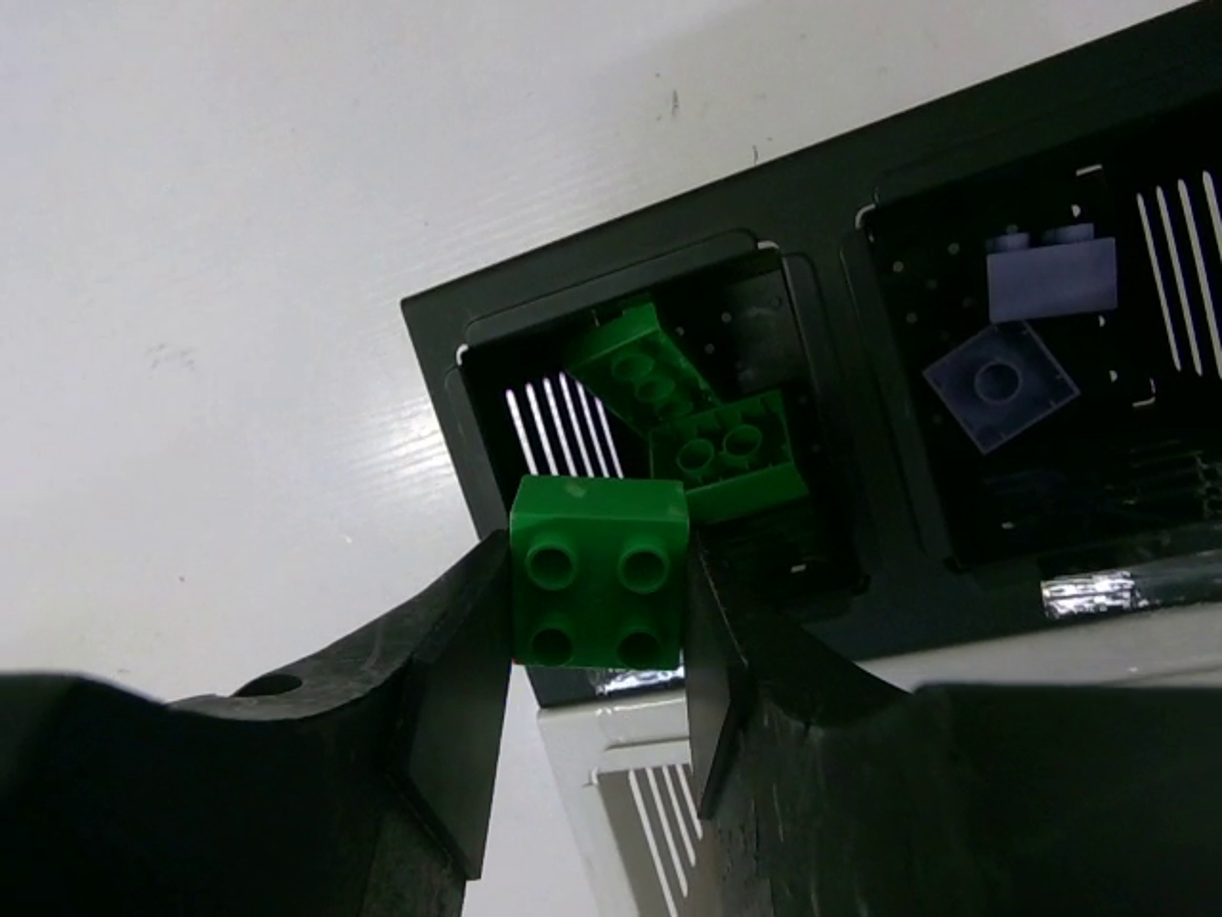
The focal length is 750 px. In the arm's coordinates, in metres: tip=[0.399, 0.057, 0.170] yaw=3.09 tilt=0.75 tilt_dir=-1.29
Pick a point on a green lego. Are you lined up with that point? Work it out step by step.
Green lego: pixel (596, 543)
Going straight down, the gripper lands at: (598, 549)
Error right in the picture: about 0.004 m
Error up in the picture: about 0.005 m
Picture right, in the arm's axes = (cos(yaw), sin(yaw)) = (cos(3.09), sin(3.09)) = (-0.999, 0.052)
Picture up, in the arm's axes = (-sin(yaw), cos(yaw)) = (-0.052, -0.999)
Move = error right * picture right + error up * picture up = 0.004 * (-0.999, 0.052) + 0.005 * (-0.052, -0.999) = (-0.004, -0.005) m
Goal = tip + move = (0.399, 0.057) + (-0.004, -0.005) = (0.395, 0.052) m
Distance to move = sqrt((-0.004)^2 + (-0.005)^2) = 0.006 m
Lined up (within 0.02 m)? 0.006 < 0.02, so yes
